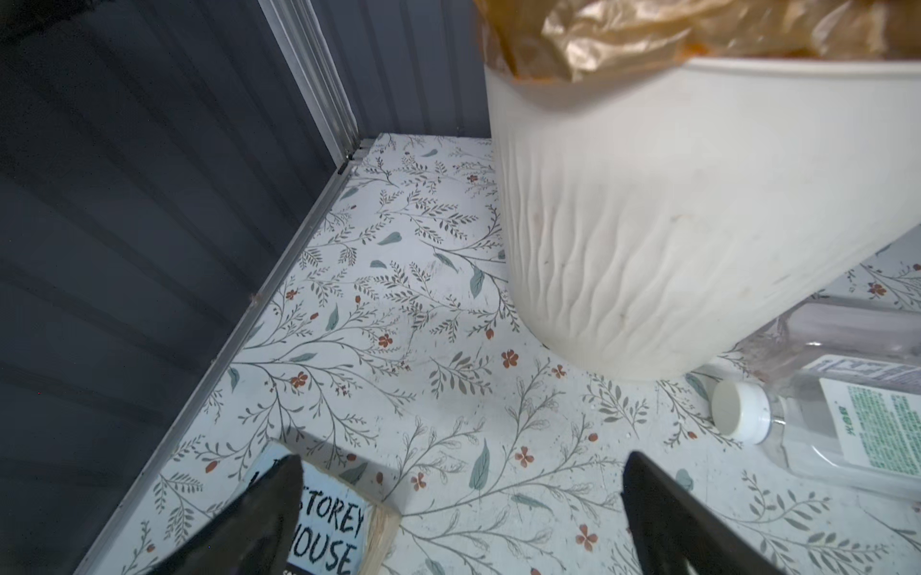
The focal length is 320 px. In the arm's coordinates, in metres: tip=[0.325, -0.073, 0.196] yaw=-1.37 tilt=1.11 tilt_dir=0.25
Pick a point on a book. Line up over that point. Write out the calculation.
Book: pixel (329, 527)
Going straight down, the gripper lands at: (486, 514)
Offset right in the image ≈ -0.109 m
Offset up in the image ≈ -0.007 m
Image right, in the arm's axes = (cos(yaw), sin(yaw)) = (cos(-1.37), sin(-1.37)) = (0.199, -0.980)
Image up, in the arm's axes = (-sin(yaw), cos(yaw)) = (0.980, 0.199)
Move = offset right × image right + offset up × image up = -0.109 × (0.199, -0.980) + (-0.007) × (0.980, 0.199) = (-0.029, 0.105) m
Goal = tip + move = (0.325, -0.073) + (-0.029, 0.105) = (0.296, 0.032) m
Length of the move = √((-0.029)² + 0.105²) = 0.109 m
Already lined up (within 0.02 m)? 0.109 ≥ 0.02, so no
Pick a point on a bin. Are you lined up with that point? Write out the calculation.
Bin: pixel (673, 224)
Going straight down, the gripper lands at: (486, 514)
Offset right in the image ≈ 0.089 m
Offset up in the image ≈ 0.083 m
Image right, in the arm's axes = (cos(yaw), sin(yaw)) = (cos(-1.37), sin(-1.37)) = (0.199, -0.980)
Image up, in the arm's axes = (-sin(yaw), cos(yaw)) = (0.980, 0.199)
Move = offset right × image right + offset up × image up = 0.089 × (0.199, -0.980) + 0.083 × (0.980, 0.199) = (0.099, -0.071) m
Goal = tip + move = (0.325, -0.073) + (0.099, -0.071) = (0.424, -0.144) m
Length of the move = √(0.099² + (-0.071)²) = 0.122 m
Lined up (within 0.02 m)? 0.122 ≥ 0.02, so no
